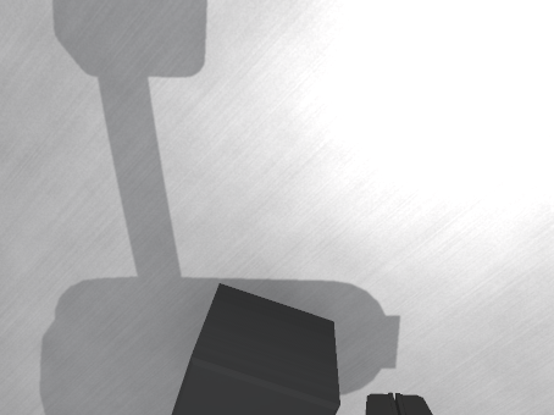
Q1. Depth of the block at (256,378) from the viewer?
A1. 13.2 cm

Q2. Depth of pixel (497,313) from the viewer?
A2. 16.9 cm

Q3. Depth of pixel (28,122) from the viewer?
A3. 15.8 cm

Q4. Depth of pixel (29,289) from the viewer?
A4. 18.1 cm

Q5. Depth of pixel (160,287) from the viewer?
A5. 17.6 cm

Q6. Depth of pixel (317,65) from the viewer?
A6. 14.5 cm

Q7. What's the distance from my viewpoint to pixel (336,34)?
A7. 14.1 cm

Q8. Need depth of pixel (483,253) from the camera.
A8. 16.2 cm

